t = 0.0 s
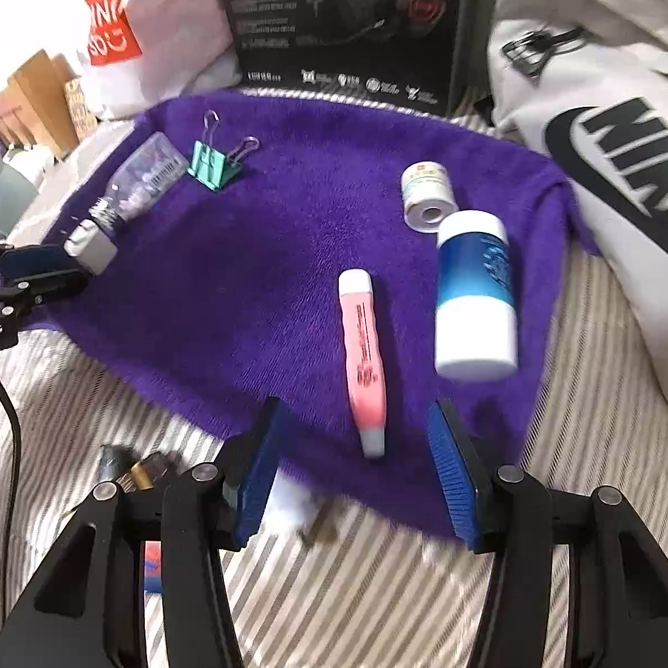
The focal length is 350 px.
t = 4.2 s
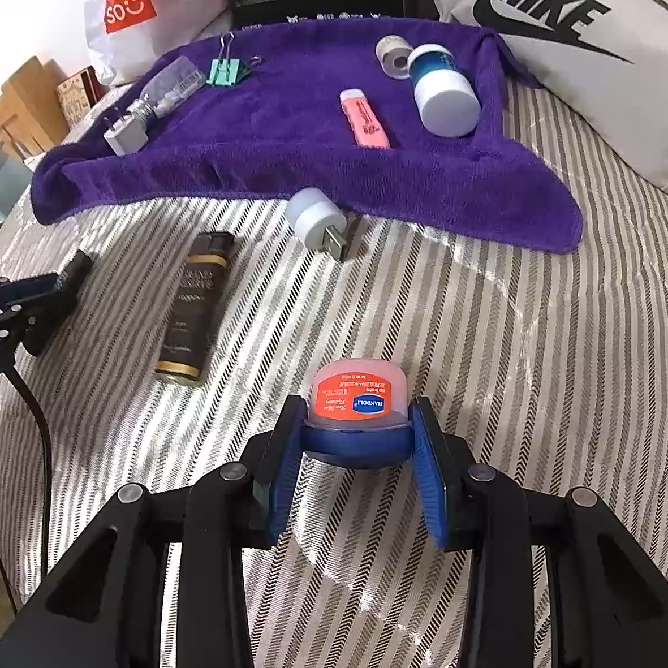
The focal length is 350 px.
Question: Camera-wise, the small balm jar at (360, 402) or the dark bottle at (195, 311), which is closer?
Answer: The small balm jar

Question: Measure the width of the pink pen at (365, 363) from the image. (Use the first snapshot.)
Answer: 16 millimeters

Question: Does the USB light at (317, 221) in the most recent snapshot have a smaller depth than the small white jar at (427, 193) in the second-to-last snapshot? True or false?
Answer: True

